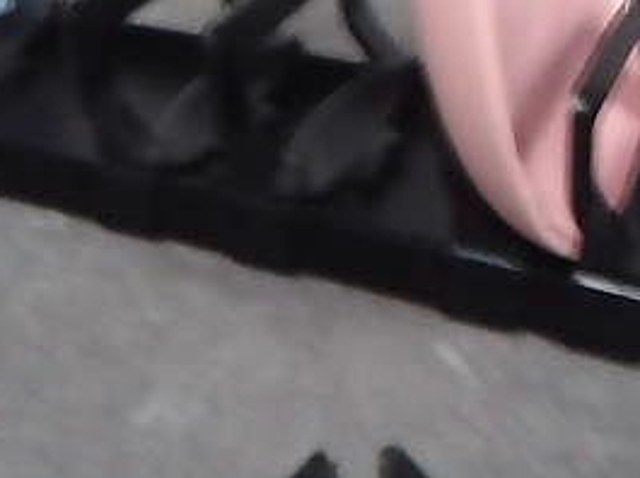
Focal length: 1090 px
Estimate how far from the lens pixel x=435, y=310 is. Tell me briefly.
I'd estimate 33.0 centimeters.
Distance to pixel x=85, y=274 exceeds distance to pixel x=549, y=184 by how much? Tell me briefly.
I'd say 6.0 centimeters.
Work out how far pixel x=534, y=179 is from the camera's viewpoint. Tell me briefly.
I'd estimate 28.6 centimeters.
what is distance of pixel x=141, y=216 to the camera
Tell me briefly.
Looks like 36.4 centimeters.
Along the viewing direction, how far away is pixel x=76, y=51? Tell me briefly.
34.9 centimeters.
